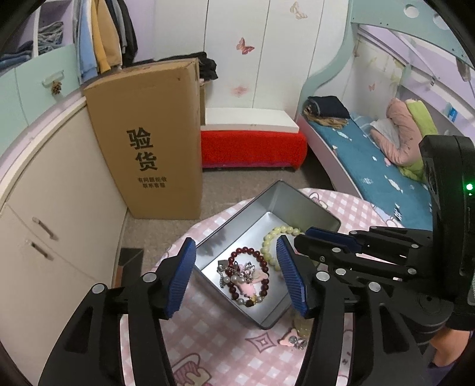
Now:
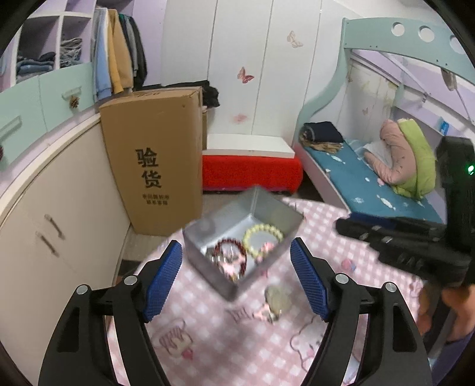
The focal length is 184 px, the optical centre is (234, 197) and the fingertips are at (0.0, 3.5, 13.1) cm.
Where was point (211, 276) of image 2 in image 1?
[225, 302]
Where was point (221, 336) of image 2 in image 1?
[243, 368]
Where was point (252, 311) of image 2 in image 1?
[277, 338]
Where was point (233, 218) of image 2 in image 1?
[248, 220]
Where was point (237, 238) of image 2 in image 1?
[256, 247]
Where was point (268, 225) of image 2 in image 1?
[291, 228]
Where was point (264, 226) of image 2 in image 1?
[286, 229]
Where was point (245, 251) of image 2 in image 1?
[265, 263]
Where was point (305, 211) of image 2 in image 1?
[329, 205]
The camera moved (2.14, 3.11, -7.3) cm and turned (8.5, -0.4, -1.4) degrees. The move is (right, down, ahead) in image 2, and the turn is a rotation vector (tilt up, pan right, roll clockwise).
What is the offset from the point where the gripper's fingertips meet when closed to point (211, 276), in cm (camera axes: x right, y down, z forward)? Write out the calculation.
In image 1: (225, 302)
Lens distortion: too large to triangulate
Depth by eye ≈ 20.8 cm
Right of the camera ≈ -2.7 cm
Down from the camera ≈ 9.6 cm
From the fingertips = (right, down, depth) - fingertips = (-2.7, 9.6, 20.8) - (0.0, 3.5, 13.1) = (-2.7, 6.1, 7.7) cm
If I closed now, would that point be between the fingertips? no
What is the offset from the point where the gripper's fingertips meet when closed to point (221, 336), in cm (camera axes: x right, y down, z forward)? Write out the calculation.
In image 1: (243, 368)
Lens distortion: too large to triangulate
Depth by eye ≈ 17.5 cm
Right of the camera ≈ -1.5 cm
Down from the camera ≈ 16.8 cm
From the fingertips = (right, down, depth) - fingertips = (-1.5, 16.8, 17.5) - (0.0, 3.5, 13.1) = (-1.5, 13.3, 4.4) cm
If I closed now, would that point be between the fingertips? no
